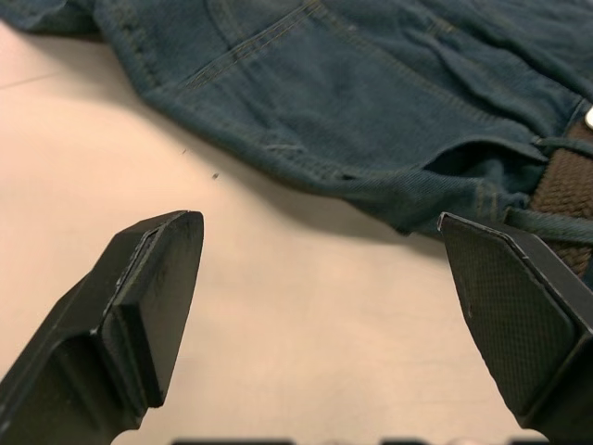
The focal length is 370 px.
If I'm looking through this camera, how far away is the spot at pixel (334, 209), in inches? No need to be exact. 8 inches
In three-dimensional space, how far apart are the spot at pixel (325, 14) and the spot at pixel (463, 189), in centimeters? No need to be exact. 20 centimeters
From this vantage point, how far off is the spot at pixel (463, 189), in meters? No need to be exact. 0.19 meters
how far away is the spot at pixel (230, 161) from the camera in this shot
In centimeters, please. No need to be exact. 22 centimeters
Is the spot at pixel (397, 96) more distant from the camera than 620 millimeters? nope
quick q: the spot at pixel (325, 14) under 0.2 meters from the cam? nope
